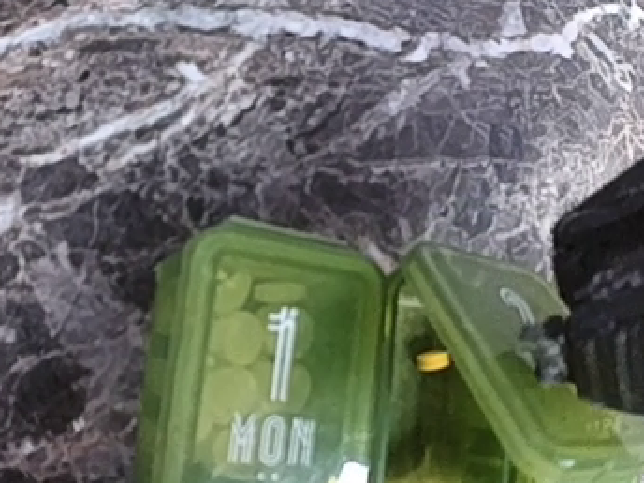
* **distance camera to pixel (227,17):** 11.2 centimetres
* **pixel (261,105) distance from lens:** 11.2 centimetres
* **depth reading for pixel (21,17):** 9.5 centimetres
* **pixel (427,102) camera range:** 12.9 centimetres
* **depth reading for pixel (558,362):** 6.7 centimetres
